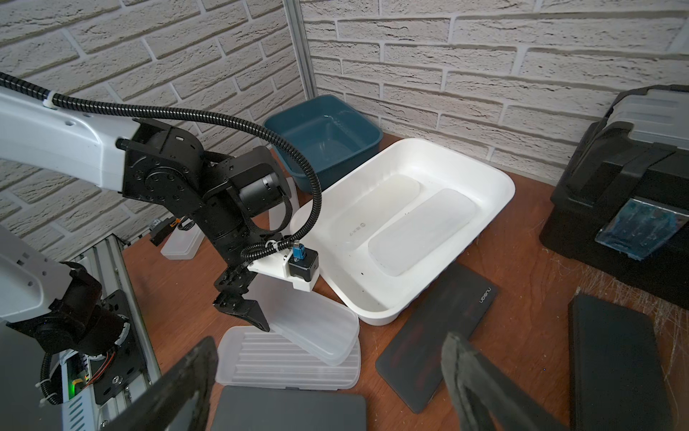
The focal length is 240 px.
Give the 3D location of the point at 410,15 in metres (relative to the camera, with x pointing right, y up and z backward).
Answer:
(0.170, 0.397, -0.523)

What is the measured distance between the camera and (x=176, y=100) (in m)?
0.624

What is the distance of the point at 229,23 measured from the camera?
2.095 feet

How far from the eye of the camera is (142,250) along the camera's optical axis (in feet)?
1.884

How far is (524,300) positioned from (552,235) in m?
0.108

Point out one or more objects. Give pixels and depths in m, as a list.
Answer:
- ribbed frosted case (284,362): 0.342 m

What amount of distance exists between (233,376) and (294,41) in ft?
2.796

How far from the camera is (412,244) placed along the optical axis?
0.428m

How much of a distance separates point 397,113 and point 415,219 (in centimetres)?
35.6

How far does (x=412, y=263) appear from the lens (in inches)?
16.13

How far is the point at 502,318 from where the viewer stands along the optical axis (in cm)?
33.9

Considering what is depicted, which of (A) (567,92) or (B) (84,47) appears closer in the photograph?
(A) (567,92)

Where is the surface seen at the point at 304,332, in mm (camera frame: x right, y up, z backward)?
(-43, -169, -364)

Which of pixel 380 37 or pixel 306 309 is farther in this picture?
pixel 380 37

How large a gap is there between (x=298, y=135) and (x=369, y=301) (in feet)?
1.870

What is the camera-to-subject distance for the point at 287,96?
2.782 ft

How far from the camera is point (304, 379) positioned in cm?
32.4

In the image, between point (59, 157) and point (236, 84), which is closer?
point (59, 157)
